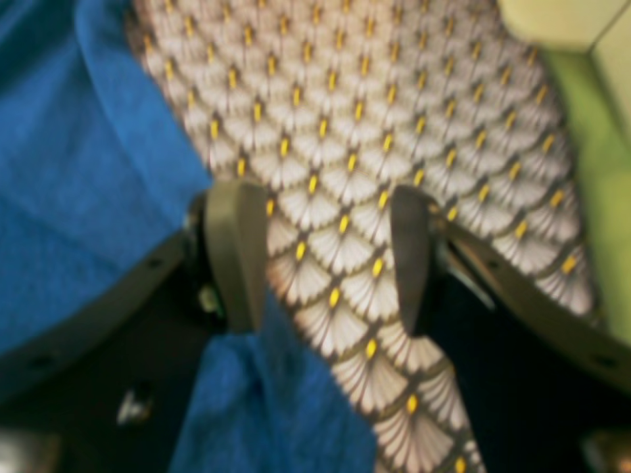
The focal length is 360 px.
> From this vantage point, how far off is the spot at pixel (172, 312)?
A. 0.7 inches B. 1.5 inches C. 3.2 inches D. 6.9 inches
C
> Give me the range from the camera to the spot at pixel (559, 247).
A. 5.1 inches B. 7.6 inches
B
> What's the 3D distance the spot at pixel (172, 312) to the spot at pixel (8, 114)?
A. 0.8 inches B. 1.8 inches C. 7.8 inches D. 3.7 inches
C
> What is the depth value of the spot at pixel (273, 127)?
A. 14.0 inches B. 8.4 inches C. 3.0 inches D. 5.0 inches
B
> Depth of the spot at pixel (473, 35) from the viewer?
A. 10.5 inches B. 5.5 inches
A
